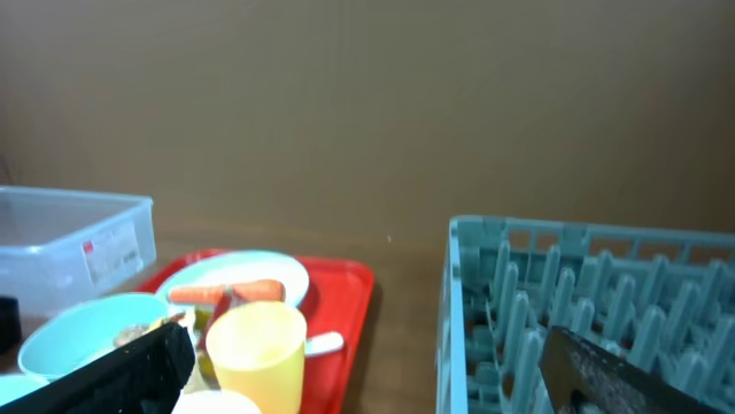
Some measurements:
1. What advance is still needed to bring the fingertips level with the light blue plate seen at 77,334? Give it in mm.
217mm
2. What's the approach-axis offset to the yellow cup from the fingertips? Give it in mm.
173mm
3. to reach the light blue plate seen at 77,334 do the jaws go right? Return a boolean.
False
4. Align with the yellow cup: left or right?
Left
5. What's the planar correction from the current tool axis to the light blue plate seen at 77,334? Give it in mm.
297mm left, 206mm down
